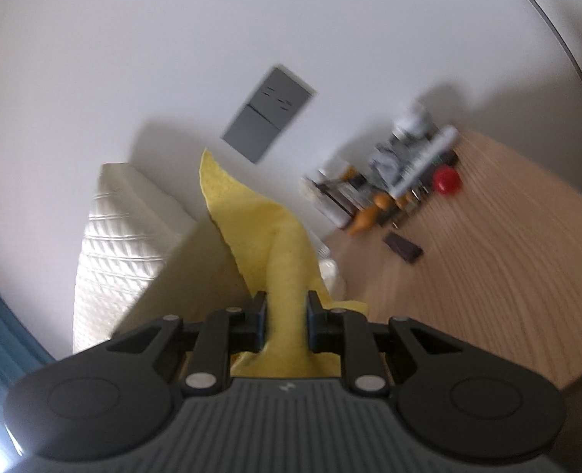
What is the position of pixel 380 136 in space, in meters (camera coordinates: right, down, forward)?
(0.156, -0.171, 0.465)

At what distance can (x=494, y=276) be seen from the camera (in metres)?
0.173

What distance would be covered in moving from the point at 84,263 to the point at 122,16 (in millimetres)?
649

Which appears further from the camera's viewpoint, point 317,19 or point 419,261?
point 317,19

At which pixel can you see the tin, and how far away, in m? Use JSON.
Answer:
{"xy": [192, 275], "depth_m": 0.146}

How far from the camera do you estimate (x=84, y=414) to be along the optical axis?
0.038m

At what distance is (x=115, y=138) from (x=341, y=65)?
20.79 inches

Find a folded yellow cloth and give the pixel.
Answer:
(277, 252)

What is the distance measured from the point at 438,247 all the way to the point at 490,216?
2.40 inches

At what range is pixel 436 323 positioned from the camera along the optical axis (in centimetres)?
19.6

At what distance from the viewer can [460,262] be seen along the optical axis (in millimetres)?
217

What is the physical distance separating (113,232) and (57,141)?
405mm

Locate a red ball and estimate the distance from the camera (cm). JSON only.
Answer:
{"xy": [446, 179], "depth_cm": 28.2}

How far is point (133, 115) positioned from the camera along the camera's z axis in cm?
53.4

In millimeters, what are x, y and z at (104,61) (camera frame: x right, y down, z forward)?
(-429, -402, 474)

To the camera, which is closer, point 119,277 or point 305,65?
point 305,65

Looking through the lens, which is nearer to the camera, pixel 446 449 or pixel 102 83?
pixel 446 449

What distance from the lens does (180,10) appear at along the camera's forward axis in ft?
1.315

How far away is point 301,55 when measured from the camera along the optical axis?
0.421 m

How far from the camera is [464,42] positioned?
33.4 centimetres
